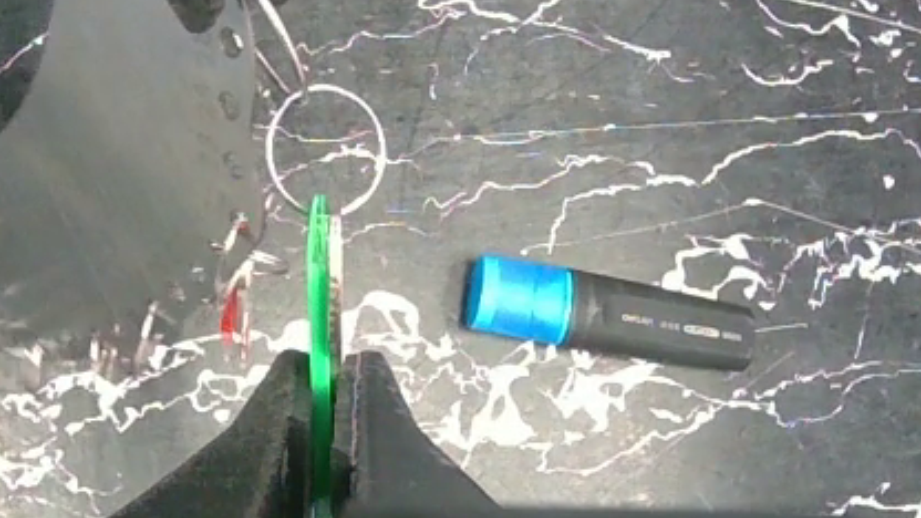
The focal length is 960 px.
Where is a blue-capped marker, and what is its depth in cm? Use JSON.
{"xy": [532, 302], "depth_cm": 32.5}
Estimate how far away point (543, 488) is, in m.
0.33
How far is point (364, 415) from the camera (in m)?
0.11
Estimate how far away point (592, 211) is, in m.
0.35
